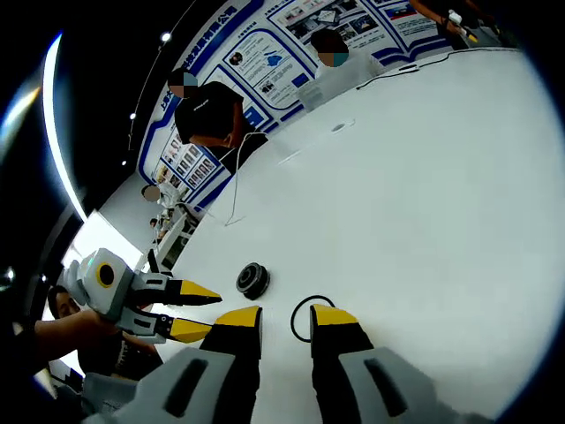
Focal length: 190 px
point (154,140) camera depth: 266.8 centimeters
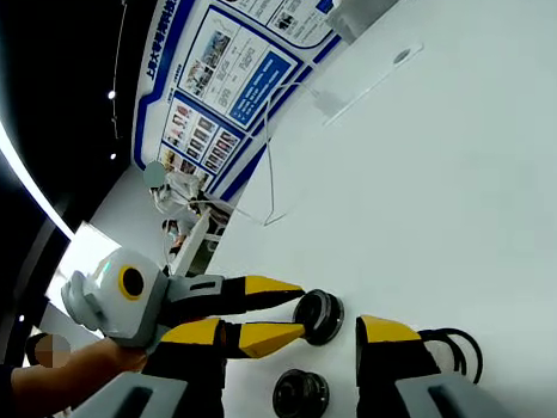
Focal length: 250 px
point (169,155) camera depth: 370.5 centimeters
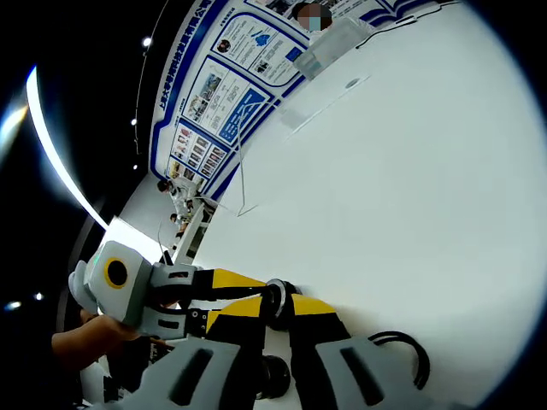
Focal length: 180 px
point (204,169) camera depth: 332.2 centimeters
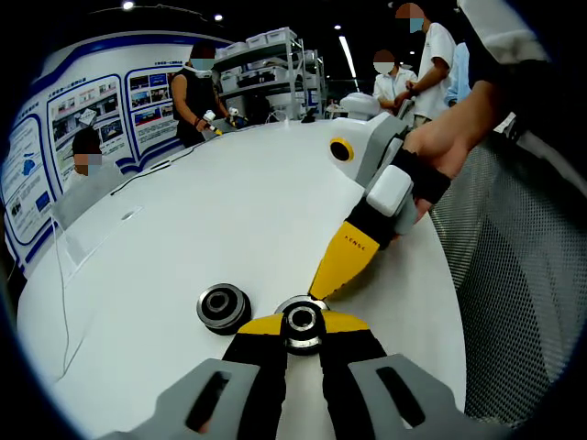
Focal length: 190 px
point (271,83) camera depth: 184.7 centimeters
